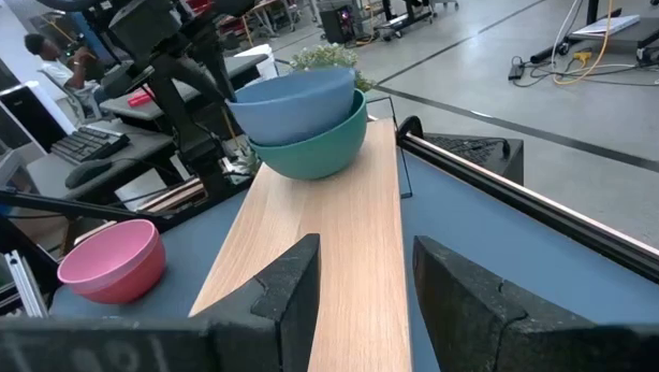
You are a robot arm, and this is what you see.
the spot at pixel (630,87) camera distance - 224.0 cm
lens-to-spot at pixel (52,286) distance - 68.6 cm
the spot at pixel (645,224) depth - 139.0 cm
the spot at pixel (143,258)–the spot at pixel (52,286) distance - 29.7 cm
